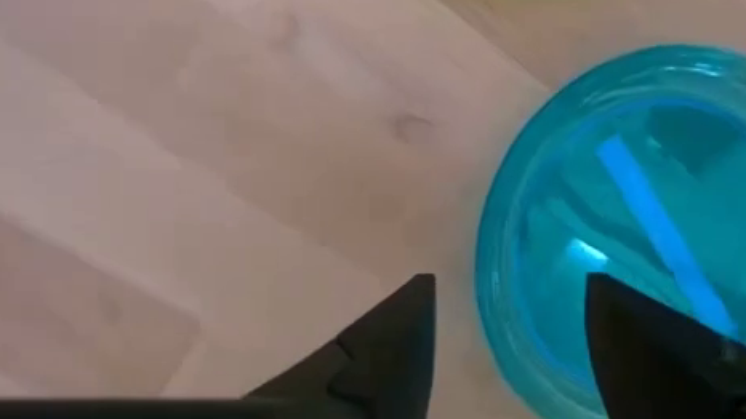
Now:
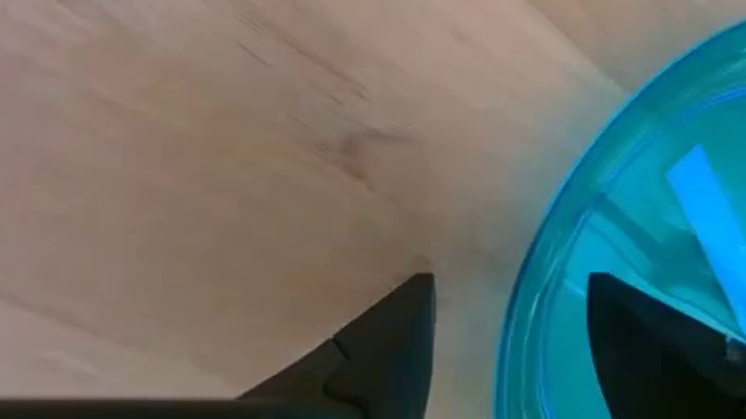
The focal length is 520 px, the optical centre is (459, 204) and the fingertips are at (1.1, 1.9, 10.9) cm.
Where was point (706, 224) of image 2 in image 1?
[632, 192]
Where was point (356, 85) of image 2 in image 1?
[401, 89]
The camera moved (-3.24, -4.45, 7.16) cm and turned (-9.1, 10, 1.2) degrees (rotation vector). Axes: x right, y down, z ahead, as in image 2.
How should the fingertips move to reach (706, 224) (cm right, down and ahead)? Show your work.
In image 1: (632, 192)
Lens distortion: small
Without the rotation = (632, 192) rotated by (9.1, -10, -1.2) degrees = (537, 108)
Disparity in x = 537 - 706 = -169 px
Pixels from centre = 537 - 459 = 78 px
Depth = (focal length · move right - pixels from centre · move ahead) / disparity = (520 · (-3.24) - 78 · 7.16) / (-169) = (-1684.8 - 558.48) / (-169) = -2243.28 / (-169) = 13.3 cm
Right of the camera = (x - centre x) · depth / focal length = (706 - 459) · 13.3 / 520 = 6.3 cm
Down from the camera = (y - centre y) · depth / focal length = (224 - 204) · 13.3 / 520 = 0.5 cm
Offset = (right, down, depth) - fingertips = (6.3, 0.5, 13.3) - (1.1, 1.9, 10.9) = (5.2, -1.4, 2.4) cm
Between the fingers? no
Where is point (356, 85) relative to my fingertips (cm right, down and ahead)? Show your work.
In image 1: (401, 89)
Lens distortion: small
Without the rotation = (401, 89) rotated by (9.1, -10, -1.2) degrees = (297, -6)
Disparity in y = -6 - 85 = -91 px
Pixels from centre = -6 - 204 = -210 px
Depth = (focal length · move down - pixels from centre · move ahead) / disparity = (520 · (-4.45) - (-210) · 7.16) / (-91) = (-2314 - (-1503.6)) / (-91) = -810.4 / (-91) = 8.9 cm
Right of the camera = (x - centre x) · depth / focal length = (356 - 459) · 8.9 / 520 = -1.8 cm
Down from the camera = (y - centre y) · depth / focal length = (85 - 204) · 8.9 / 520 = -2.0 cm
Offset = (right, down, depth) - fingertips = (-1.8, -2.0, 8.9) - (1.1, 1.9, 10.9) = (-2.9, -3.9, -2.0) cm
Between the fingers? no
